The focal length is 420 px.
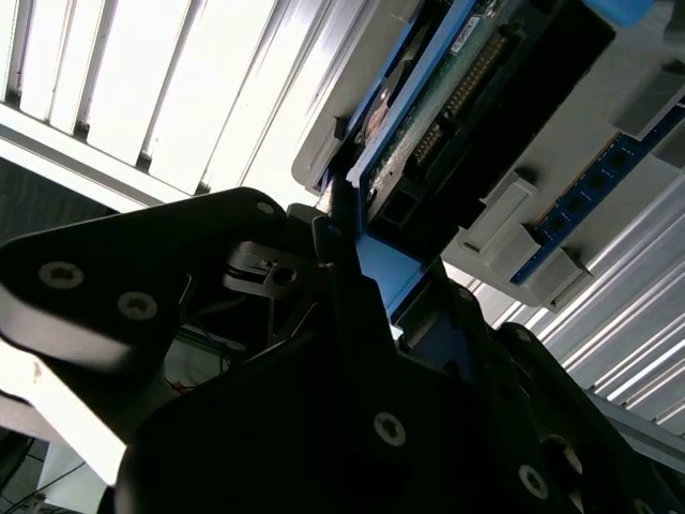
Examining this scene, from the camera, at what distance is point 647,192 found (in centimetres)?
26.2

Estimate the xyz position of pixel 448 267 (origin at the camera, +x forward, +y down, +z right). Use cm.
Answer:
(29.8, 0.9, 7.6)

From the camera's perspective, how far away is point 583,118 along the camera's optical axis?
0.775ft

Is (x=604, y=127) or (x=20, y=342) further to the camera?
(x=604, y=127)

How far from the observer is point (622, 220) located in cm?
27.2

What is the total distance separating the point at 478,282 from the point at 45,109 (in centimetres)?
30.1

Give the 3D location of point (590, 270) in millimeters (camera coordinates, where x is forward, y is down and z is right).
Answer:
(299, 11, 177)

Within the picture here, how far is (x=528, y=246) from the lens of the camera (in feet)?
0.86

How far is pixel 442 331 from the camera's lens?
109mm

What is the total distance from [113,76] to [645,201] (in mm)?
331

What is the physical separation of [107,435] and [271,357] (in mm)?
27

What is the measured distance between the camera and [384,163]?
129mm

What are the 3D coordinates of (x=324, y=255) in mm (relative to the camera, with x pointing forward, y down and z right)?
(102, 0, -4)

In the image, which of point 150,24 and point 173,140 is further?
point 173,140

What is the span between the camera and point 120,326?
64mm

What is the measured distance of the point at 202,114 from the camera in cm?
25.0

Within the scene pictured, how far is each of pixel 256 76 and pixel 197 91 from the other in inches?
1.42

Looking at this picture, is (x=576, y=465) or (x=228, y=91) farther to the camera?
(x=228, y=91)

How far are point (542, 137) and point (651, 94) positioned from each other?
56 mm

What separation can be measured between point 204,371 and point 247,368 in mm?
1349

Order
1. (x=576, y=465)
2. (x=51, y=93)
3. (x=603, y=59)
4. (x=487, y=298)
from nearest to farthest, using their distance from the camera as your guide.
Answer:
(x=576, y=465) → (x=603, y=59) → (x=51, y=93) → (x=487, y=298)

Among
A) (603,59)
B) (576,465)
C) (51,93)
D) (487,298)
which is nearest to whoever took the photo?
(576,465)

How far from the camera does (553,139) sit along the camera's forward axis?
0.797 ft
